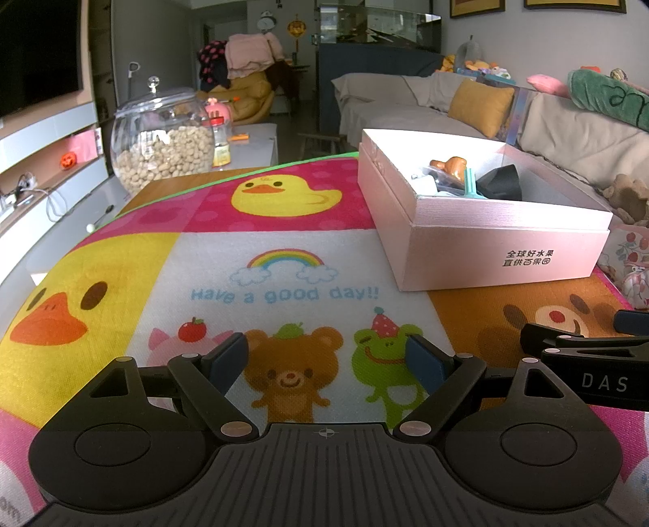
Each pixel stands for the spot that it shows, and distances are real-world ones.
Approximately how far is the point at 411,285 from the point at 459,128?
1.256 meters

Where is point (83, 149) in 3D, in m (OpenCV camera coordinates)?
(-2.029, -0.995, 1.801)

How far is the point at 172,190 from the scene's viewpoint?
0.377 metres

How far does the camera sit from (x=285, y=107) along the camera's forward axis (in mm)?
3498

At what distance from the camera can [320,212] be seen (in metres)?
0.293

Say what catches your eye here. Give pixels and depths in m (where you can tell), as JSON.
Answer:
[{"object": "yellow beanbag chair", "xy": [252, 93], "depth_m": 1.855}, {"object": "dark television", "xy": [39, 53]}, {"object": "mat", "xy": [283, 251], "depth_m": 0.237}, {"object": "wall clock", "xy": [266, 22], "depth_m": 4.027}]

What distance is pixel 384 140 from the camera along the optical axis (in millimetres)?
316

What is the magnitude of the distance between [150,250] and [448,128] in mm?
1258

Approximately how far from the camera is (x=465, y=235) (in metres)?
0.173

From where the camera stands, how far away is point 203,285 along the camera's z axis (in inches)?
8.01

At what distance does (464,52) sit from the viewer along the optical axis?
1464 mm

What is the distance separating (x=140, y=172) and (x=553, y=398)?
2.449 ft

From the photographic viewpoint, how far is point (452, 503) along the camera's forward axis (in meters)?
0.037

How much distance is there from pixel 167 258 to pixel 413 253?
7.48 inches

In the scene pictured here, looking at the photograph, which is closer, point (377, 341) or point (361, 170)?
point (377, 341)

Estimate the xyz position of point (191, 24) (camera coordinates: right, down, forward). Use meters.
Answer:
(-2.053, -3.747, 3.191)

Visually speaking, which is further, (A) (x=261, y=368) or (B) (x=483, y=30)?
(B) (x=483, y=30)

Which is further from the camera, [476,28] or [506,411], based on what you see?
[476,28]
